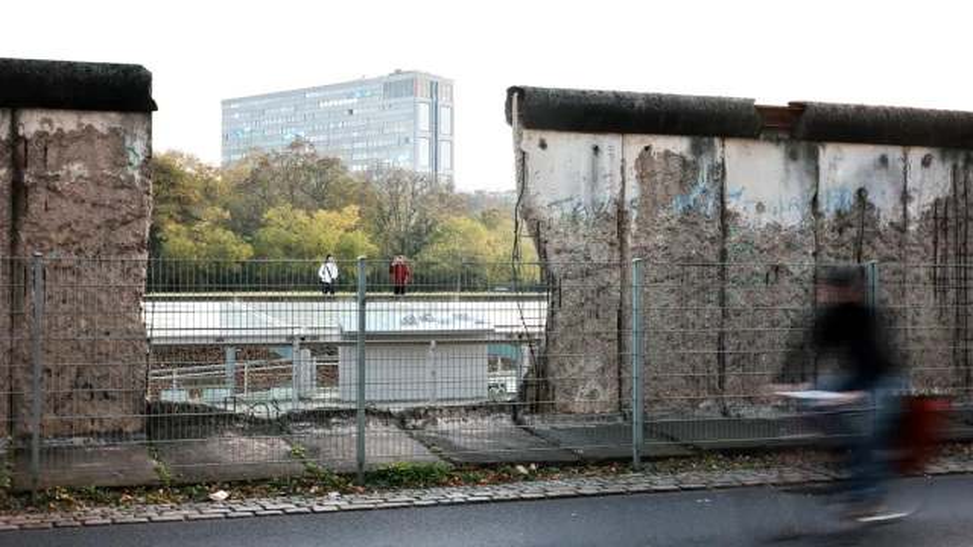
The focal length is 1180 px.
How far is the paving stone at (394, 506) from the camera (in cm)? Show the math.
Endpoints: (376, 506), (411, 505)
Real span: about 27.7 cm
Apparent span = sqrt((411 - 376)^2 + (506 - 505)^2) = 35 px
Depth = focal length * real span / apparent span = 1180 * 27.7 / 35 = 933.9 cm
